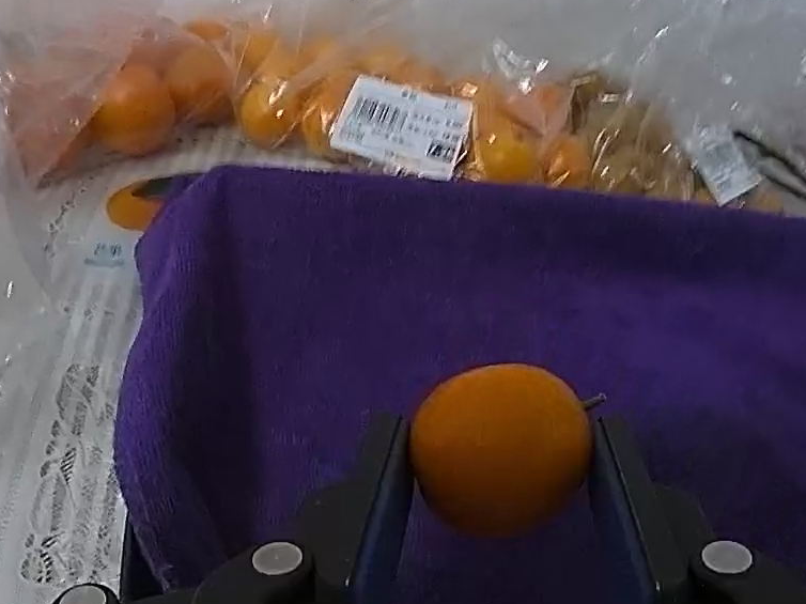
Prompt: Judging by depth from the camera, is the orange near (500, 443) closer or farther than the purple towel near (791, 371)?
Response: Closer

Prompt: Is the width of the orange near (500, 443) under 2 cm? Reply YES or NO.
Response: NO

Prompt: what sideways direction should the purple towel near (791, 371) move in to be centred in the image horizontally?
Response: Left

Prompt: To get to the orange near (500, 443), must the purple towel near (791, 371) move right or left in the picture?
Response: Left

